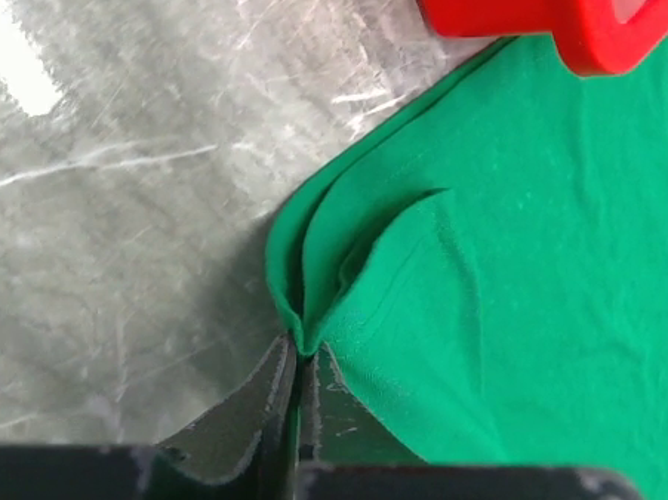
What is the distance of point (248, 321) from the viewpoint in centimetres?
20.4

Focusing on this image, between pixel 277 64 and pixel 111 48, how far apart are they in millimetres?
54

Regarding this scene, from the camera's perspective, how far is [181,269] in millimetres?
186

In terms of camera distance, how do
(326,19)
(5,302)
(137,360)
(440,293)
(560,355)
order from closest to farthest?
(5,302)
(137,360)
(326,19)
(440,293)
(560,355)

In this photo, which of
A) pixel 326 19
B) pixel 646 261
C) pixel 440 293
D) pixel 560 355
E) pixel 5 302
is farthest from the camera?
pixel 646 261

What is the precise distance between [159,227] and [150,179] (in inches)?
0.58

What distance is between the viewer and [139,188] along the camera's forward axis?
174 mm

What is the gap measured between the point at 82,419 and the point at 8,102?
0.308 feet

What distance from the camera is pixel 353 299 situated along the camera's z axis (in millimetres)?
214

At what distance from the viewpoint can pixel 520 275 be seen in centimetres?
28.9

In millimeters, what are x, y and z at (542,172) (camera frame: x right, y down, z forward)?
(102, -38, 286)

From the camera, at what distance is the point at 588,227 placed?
0.32 metres

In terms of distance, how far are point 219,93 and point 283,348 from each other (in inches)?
3.60

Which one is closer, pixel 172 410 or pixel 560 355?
pixel 172 410

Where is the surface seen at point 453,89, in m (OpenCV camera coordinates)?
(0.049, -0.066, 0.243)

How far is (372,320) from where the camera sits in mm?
223

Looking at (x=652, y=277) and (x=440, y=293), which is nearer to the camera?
(x=440, y=293)

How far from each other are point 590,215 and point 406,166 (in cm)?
13.7

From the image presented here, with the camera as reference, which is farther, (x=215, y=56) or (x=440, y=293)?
(x=440, y=293)

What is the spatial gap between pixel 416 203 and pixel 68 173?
12.9cm

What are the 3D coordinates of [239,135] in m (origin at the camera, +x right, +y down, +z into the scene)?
(-0.031, -0.037, 0.191)

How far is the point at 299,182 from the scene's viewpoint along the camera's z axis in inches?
8.16

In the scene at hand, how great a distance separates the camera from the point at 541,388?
31.7 centimetres
